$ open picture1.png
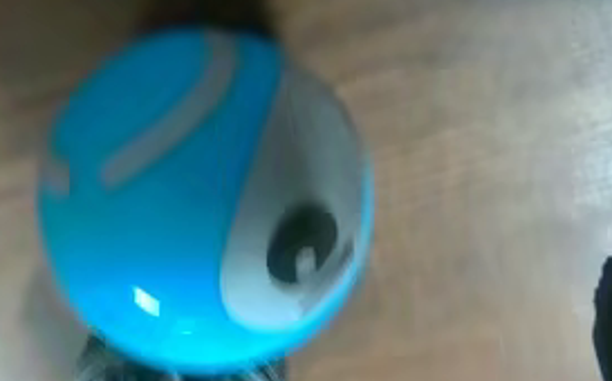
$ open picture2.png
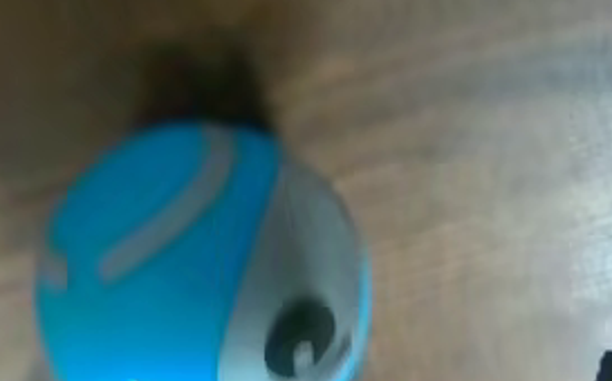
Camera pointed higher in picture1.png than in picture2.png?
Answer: no
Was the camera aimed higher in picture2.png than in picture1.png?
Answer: yes
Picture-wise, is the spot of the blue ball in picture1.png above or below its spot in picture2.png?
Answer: above
